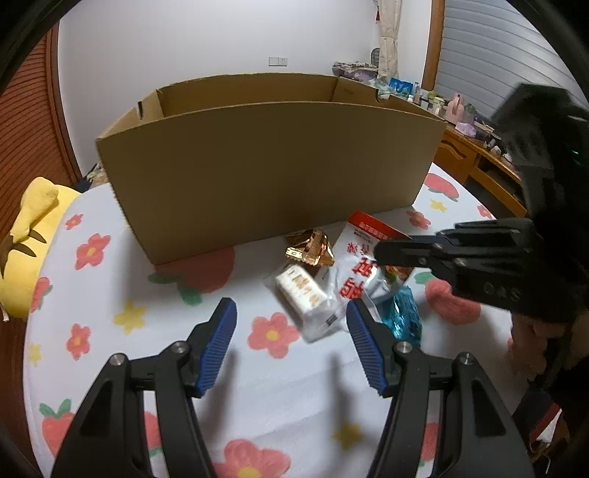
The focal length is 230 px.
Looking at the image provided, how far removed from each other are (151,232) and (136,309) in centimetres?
6.5

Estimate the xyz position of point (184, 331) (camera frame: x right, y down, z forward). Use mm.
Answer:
(-78, 63, 142)

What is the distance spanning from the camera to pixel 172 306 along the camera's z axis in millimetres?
153

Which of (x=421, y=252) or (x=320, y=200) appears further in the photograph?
(x=320, y=200)

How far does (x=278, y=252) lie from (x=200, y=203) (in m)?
0.081

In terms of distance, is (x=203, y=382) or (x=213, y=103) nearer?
(x=203, y=382)

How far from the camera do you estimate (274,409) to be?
112mm

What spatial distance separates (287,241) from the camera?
0.206 metres

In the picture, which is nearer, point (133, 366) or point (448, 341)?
point (133, 366)

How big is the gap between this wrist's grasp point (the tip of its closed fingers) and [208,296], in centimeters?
7.2

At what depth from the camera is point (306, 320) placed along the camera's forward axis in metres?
0.145

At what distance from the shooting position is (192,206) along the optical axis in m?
0.149

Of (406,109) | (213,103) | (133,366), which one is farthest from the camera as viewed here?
(213,103)

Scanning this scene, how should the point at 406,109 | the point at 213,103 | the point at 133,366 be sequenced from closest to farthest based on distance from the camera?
the point at 133,366
the point at 406,109
the point at 213,103

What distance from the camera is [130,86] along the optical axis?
43.61 inches

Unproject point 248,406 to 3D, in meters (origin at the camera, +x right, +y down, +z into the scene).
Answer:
(-0.027, 0.100, 0.112)

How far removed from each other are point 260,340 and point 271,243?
0.090m

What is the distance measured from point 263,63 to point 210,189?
2.018 metres

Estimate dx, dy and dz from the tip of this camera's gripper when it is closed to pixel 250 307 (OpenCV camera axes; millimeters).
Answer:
(-31, 11, 30)

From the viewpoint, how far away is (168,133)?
0.338 feet

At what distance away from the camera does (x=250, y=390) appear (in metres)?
0.119

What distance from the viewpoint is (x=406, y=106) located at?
0.214m

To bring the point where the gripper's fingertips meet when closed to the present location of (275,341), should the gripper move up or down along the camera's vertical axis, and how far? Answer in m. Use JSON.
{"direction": "down", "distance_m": 0.031}

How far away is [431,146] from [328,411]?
0.256 m

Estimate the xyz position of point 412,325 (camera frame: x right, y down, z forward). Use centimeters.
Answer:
(8.8, 5.9, 14.1)

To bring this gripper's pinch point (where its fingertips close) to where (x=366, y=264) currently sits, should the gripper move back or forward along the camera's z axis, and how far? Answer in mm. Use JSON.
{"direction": "forward", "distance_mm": 32}

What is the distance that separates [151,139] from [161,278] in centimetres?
11.7
